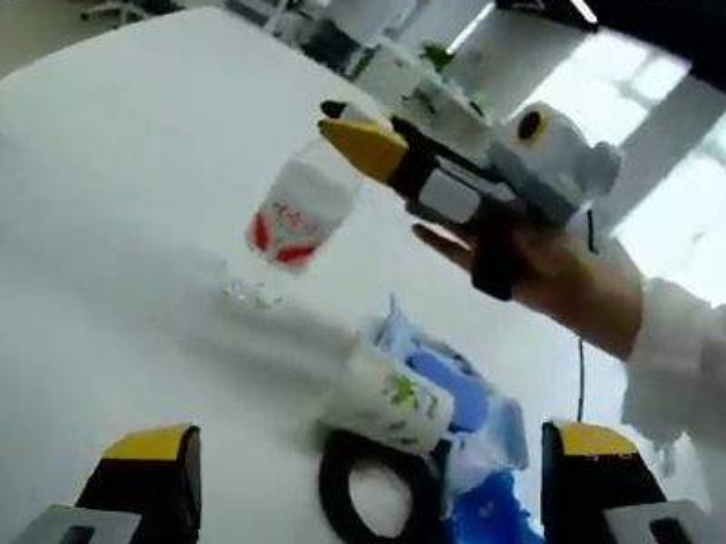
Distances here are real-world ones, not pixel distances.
Please determine how far apart pixel (x=603, y=206) and pixel (x=257, y=423) are.

3.254 meters

Estimate, in the real 3D scene, the distance from pixel (x=501, y=110) to pixel (x=477, y=361).

4.702 meters

Please tell me the depth of pixel (x=257, y=423) as seen from the camera.

0.237 meters

